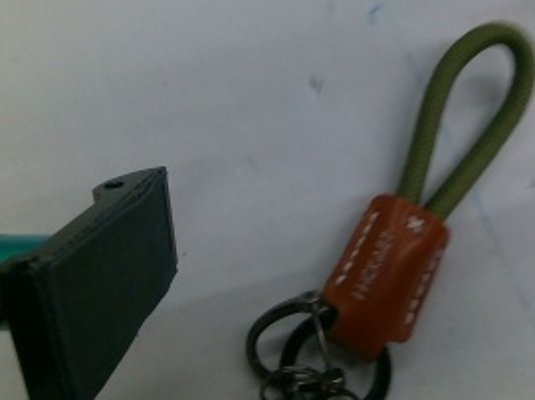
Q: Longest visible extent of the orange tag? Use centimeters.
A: 3.9 centimeters, roughly.
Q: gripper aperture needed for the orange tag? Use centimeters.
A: I'd say 2.3 centimeters.
